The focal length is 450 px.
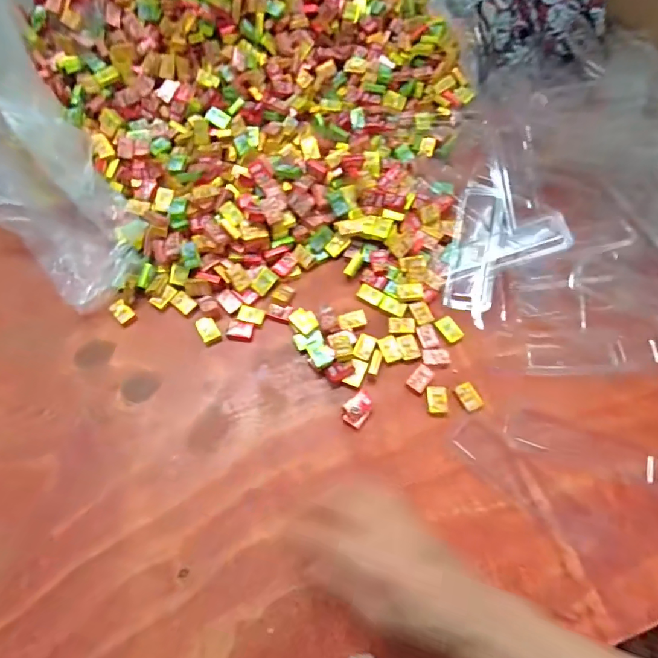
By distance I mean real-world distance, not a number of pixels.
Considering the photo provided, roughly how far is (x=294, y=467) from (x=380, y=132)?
396 millimetres

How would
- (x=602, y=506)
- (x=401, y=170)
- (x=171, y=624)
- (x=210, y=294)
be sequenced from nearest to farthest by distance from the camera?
(x=171, y=624), (x=602, y=506), (x=210, y=294), (x=401, y=170)

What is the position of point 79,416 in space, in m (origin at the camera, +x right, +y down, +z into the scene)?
(-0.223, 0.078, 0.403)

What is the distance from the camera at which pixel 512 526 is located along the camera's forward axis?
14.51 inches

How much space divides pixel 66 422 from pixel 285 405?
7.67 inches

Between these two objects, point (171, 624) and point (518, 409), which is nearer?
point (171, 624)

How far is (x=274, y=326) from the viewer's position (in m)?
0.445

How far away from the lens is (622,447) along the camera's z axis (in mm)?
402

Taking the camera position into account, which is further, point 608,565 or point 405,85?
point 405,85

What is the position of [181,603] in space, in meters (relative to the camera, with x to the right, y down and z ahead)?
(-0.113, 0.211, 0.345)

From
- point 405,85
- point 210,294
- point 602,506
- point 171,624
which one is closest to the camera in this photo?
point 171,624

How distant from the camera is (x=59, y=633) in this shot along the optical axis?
1.108ft

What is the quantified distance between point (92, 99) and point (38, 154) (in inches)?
5.56

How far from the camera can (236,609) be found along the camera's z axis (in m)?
0.343

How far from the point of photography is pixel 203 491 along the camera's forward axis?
1.255ft

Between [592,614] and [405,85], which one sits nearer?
[592,614]

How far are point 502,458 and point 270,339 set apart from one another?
0.238 meters

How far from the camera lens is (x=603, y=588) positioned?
0.356 metres

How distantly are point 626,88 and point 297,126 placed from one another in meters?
0.386

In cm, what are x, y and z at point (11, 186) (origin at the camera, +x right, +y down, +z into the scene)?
(-31.6, -14.2, 44.6)

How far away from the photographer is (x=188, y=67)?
55.5 cm

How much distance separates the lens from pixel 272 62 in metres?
0.562

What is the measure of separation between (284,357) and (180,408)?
0.106 m
